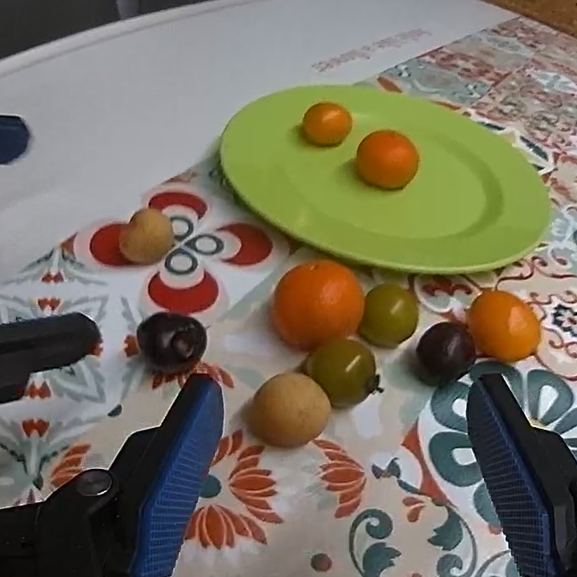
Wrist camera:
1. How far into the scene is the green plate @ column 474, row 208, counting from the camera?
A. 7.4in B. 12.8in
B.
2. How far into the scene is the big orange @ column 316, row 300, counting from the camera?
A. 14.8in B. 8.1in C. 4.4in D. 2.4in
B.
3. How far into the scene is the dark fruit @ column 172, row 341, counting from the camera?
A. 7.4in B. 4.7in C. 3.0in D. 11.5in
A.
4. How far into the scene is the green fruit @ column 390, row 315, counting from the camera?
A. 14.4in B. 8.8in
B.
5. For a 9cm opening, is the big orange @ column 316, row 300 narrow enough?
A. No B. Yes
B.
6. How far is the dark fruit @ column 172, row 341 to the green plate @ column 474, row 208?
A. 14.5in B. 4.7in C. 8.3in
C.
